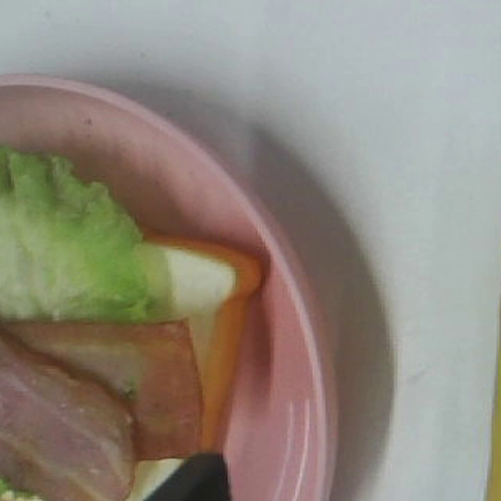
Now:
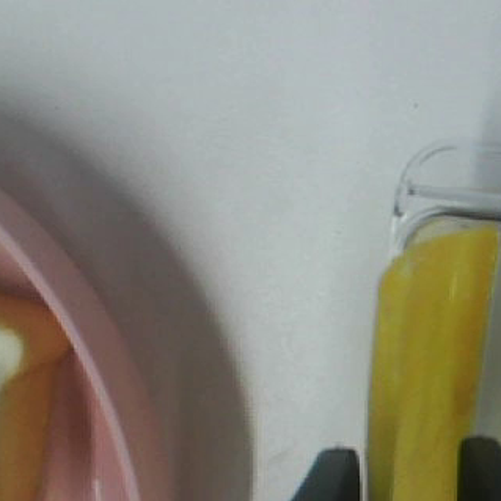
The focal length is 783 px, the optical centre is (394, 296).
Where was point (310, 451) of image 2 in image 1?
[440, 373]
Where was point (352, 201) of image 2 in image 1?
[483, 173]
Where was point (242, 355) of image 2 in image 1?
[390, 295]
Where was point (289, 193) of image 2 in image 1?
[433, 167]
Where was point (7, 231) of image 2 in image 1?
[236, 185]
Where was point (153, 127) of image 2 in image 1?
[329, 116]
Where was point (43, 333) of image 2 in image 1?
[246, 269]
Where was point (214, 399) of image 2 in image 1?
[366, 330]
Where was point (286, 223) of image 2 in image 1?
[430, 190]
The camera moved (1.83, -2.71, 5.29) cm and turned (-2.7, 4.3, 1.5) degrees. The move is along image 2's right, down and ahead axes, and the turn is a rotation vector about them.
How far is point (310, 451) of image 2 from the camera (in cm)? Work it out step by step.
Match in image 1: (440, 373)
Lens distortion: small
Corrected for the turn = (440, 373) rotated by (2.7, -4.3, -1.5) degrees = (383, 335)
Parallax in y = 335 - 451 = -116 px
Pixels from centre = 335 - 296 = 39 px
Depth = (focal length × move down - pixels from centre × move ahead) / parallax = (783 × (-2.71) - 39 × 5.29) / (-116) = (-2121.93 - 206.31) / (-116) = -2328.24 / (-116) = 20.1 cm
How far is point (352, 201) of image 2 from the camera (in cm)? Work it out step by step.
Match in image 1: (483, 173)
Lens distortion: small
Corrected for the turn = (483, 173) rotated by (2.7, -4.3, -1.5) degrees = (421, 134)
Parallax in x = 421 - 352 = 69 px
Pixels from centre = 421 - 394 = 27 px
Depth = (focal length × move right - pixels from centre × move ahead) / parallax = (783 × 1.83 - 27 × 5.29) / 69 = (1432.89 - 142.83) / 69 = 1290.06 / 69 = 18.7 cm
